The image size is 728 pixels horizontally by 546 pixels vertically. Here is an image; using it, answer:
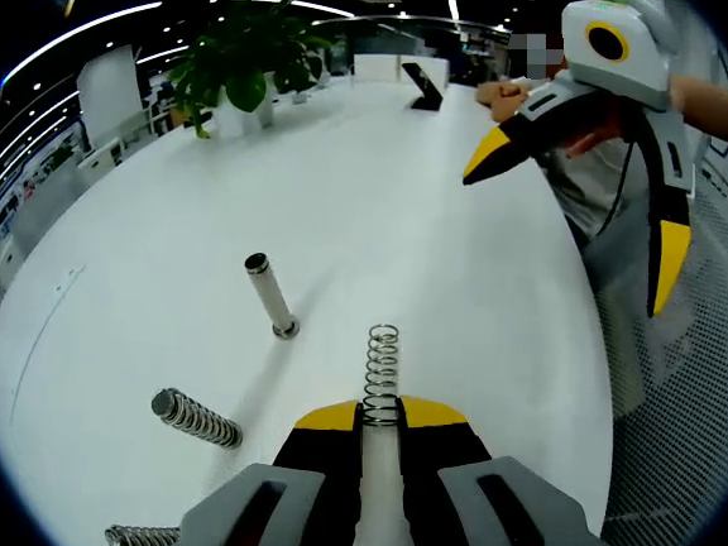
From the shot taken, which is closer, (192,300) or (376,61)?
(192,300)

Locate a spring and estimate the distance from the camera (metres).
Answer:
[382, 355], 0.149 metres

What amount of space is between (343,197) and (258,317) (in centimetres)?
15.4

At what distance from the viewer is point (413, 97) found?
72.2 cm

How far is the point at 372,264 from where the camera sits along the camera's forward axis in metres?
0.200

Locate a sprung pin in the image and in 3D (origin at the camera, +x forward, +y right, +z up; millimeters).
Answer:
(196, 417), at (84, -71, -60)

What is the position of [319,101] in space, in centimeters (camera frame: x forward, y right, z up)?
(69.0, -14.1, 52.2)

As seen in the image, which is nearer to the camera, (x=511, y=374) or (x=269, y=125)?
(x=511, y=374)

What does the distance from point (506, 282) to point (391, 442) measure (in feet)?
0.465

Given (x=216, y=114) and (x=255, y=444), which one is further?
(x=216, y=114)

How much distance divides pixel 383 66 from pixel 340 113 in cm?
78.9

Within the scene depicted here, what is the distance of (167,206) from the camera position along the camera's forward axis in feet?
0.949

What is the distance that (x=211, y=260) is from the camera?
0.687 ft

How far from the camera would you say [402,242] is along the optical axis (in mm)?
217

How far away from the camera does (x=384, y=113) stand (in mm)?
542

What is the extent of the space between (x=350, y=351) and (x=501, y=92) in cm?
73.2

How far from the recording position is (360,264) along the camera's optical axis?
0.201m

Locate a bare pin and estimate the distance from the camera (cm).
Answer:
[268, 293], 13.1 cm

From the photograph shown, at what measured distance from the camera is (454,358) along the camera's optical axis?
14.6cm

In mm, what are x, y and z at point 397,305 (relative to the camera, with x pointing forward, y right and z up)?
(174, 22, -21)
